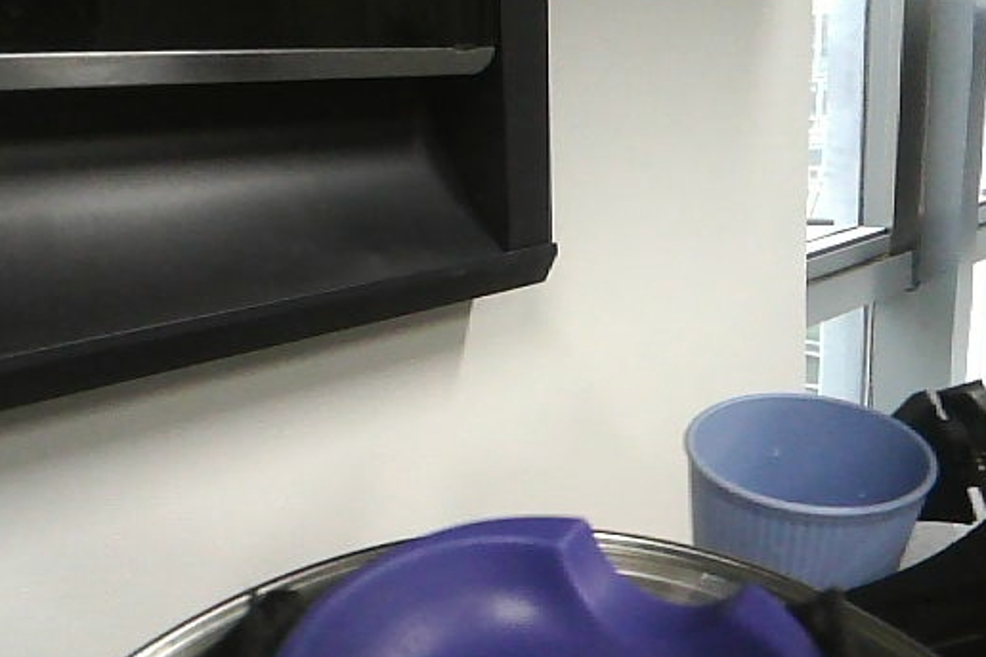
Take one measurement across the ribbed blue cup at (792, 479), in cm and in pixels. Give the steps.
Real size ≈ 7.7 cm
Opposite edges: (686, 444), (914, 521)
Apparent size = sqrt((914 - 686)^2 + (521 - 444)^2) = 241 px
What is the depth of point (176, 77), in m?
0.38
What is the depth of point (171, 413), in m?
0.47
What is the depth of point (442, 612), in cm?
9.4
